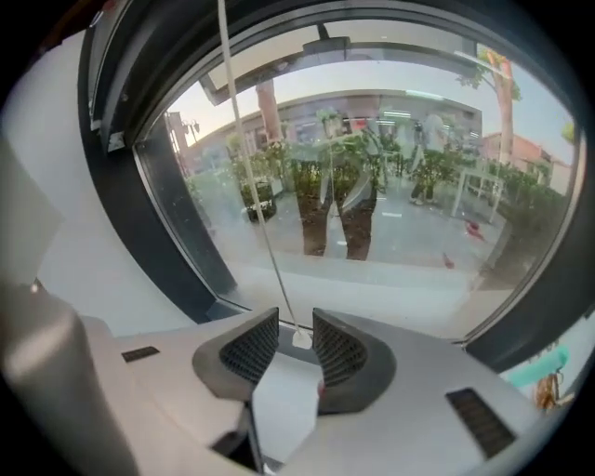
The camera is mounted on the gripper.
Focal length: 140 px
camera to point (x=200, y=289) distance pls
0.428m
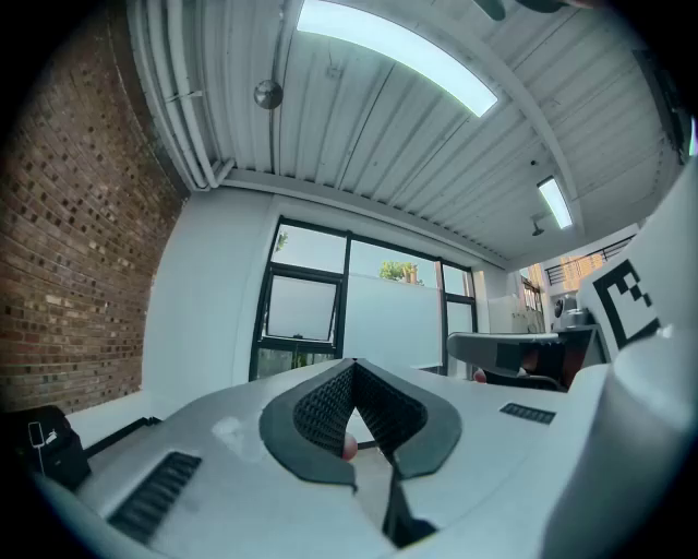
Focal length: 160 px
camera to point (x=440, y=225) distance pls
2.291m
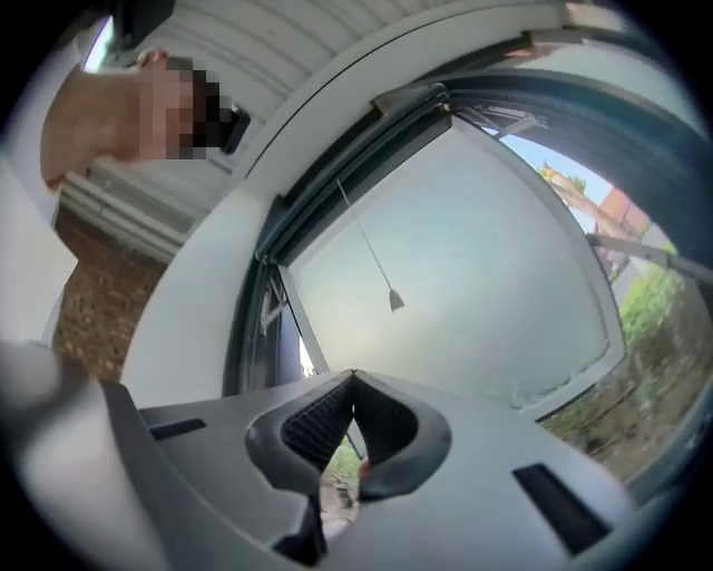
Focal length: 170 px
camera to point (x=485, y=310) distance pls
0.314m
